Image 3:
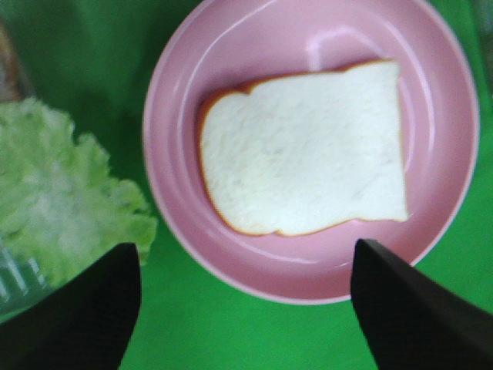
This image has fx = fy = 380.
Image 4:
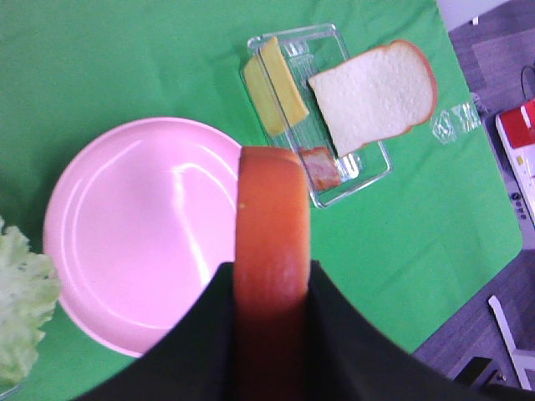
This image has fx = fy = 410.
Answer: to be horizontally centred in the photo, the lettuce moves right.
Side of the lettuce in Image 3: left.
